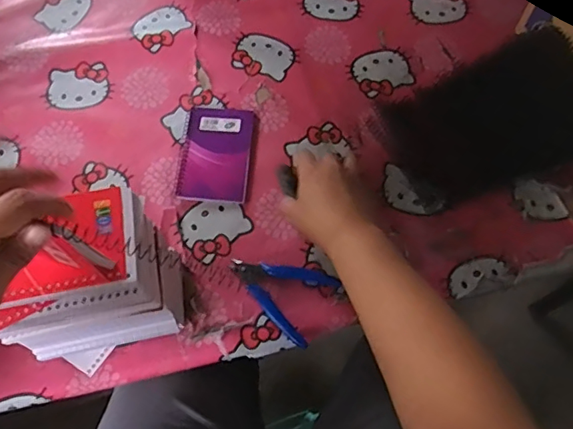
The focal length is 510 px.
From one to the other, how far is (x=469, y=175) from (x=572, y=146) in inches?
5.04

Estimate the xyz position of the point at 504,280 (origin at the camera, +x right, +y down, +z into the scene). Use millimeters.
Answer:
(244, 74, 559)

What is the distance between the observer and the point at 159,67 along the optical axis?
68.2 cm

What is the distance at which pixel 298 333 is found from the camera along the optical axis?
537 millimetres

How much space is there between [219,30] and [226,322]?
1.329ft

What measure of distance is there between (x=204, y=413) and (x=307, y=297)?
17.3 centimetres

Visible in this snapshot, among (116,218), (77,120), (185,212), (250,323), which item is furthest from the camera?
(77,120)

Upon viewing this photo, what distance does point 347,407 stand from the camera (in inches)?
22.74

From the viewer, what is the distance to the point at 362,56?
2.248 feet

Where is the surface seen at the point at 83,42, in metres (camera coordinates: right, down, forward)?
(-0.280, -0.237, 0.704)

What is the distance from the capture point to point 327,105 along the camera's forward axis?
2.140 feet

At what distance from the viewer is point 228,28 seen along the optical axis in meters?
0.706

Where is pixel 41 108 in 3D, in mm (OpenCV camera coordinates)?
(-315, -137, 659)

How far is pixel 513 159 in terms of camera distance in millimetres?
605

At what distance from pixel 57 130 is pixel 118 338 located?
1.013 feet

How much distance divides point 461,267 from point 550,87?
24.5cm

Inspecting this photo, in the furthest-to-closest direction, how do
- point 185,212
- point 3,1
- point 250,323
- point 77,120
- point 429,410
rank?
point 3,1 > point 77,120 > point 185,212 > point 250,323 > point 429,410

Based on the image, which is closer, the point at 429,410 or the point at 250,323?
the point at 429,410

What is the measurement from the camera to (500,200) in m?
0.592

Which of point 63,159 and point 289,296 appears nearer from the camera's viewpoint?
point 289,296

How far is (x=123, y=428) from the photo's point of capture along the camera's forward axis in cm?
54.6

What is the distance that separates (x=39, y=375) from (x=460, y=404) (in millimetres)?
419

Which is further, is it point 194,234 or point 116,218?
point 194,234
